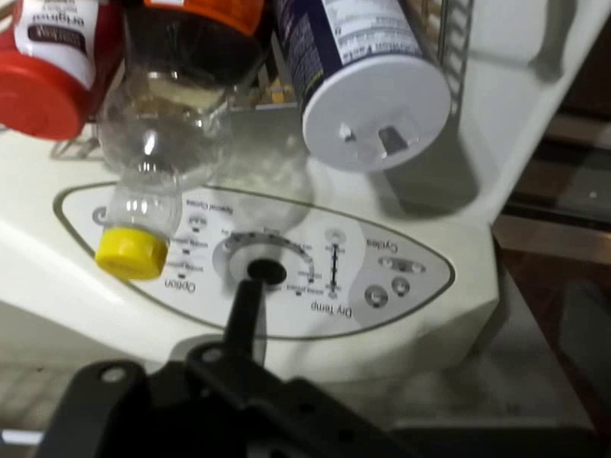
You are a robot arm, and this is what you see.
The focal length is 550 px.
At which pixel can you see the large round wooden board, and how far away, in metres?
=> no large round wooden board visible
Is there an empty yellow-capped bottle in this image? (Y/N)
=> Y
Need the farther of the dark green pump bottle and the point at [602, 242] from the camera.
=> not in view
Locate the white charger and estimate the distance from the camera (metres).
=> no white charger in view
